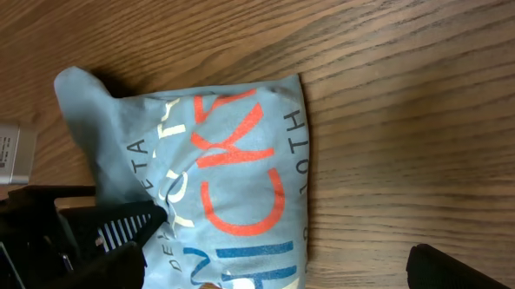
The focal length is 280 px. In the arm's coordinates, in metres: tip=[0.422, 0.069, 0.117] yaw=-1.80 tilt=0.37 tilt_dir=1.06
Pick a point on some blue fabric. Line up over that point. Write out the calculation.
Blue fabric: pixel (200, 148)
Going straight down, the gripper lands at: (336, 152)
Error right in the image ≈ -0.094 m
Error up in the image ≈ 0.001 m
Image right, in the arm's axes = (cos(yaw), sin(yaw)) = (cos(-1.80), sin(-1.80)) = (-0.227, -0.974)
Image up, in the arm's axes = (-sin(yaw), cos(yaw)) = (0.974, -0.227)
Move = error right · image right + error up · image up = -0.094 · (-0.227, -0.974) + 0.001 · (0.974, -0.227) = (0.022, 0.091) m
Goal = tip + move = (0.422, 0.069) + (0.022, 0.091) = (0.444, 0.160) m
Distance to move = √(0.022² + 0.091²) = 0.094 m
Lined up before the move (within 0.02 m)? 0.094 ≥ 0.02, so no
